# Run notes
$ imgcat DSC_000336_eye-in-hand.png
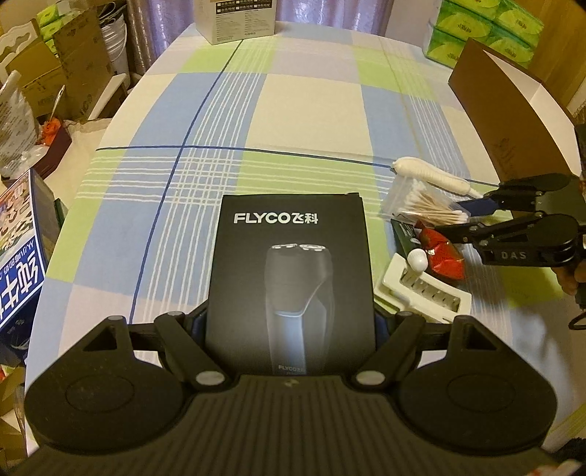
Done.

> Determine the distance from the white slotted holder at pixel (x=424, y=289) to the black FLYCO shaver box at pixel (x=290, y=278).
0.137 meters
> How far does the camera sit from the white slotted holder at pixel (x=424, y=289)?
0.202 meters
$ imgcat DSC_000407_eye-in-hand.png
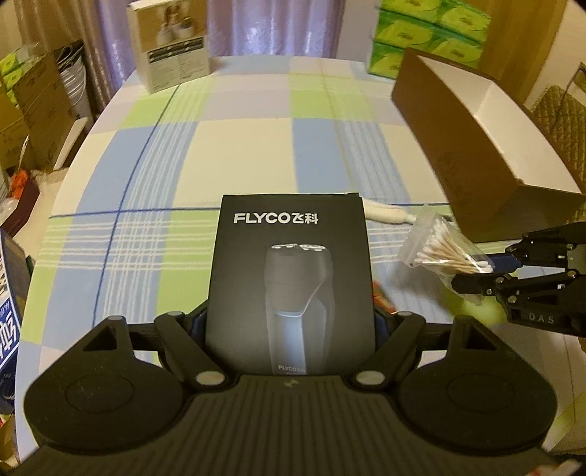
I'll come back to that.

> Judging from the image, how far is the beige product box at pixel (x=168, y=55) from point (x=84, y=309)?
0.441 meters
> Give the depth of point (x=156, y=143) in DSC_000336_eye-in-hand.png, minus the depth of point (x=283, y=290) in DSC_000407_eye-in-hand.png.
0.166 meters
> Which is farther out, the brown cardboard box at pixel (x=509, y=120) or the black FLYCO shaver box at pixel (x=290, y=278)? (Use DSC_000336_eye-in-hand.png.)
the brown cardboard box
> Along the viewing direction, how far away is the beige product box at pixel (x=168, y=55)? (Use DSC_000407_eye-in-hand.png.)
0.385 meters
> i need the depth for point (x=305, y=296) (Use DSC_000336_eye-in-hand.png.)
0.118 meters
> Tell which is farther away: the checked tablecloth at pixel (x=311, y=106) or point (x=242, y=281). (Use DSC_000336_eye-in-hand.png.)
the checked tablecloth at pixel (x=311, y=106)
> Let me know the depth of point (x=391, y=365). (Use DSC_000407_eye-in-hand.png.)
0.062 meters
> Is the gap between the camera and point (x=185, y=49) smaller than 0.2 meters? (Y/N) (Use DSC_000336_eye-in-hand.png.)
N
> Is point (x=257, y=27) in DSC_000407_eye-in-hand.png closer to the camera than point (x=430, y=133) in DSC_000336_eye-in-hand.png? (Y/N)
N
